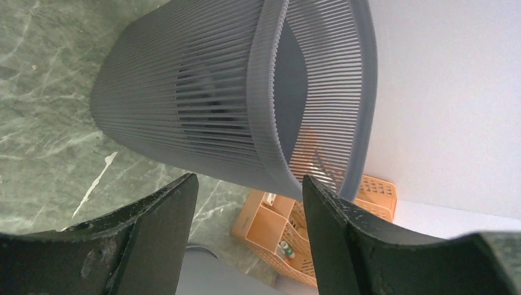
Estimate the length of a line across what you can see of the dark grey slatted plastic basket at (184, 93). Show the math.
Actual size ≈ 37.2 cm
Opposite edges: (91, 97), (375, 100)
Size in the image = √((375 - 91)² + (100 - 97)²) = 284 px
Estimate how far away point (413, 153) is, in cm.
61.2
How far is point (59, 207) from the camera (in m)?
0.32
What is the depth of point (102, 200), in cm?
36.6
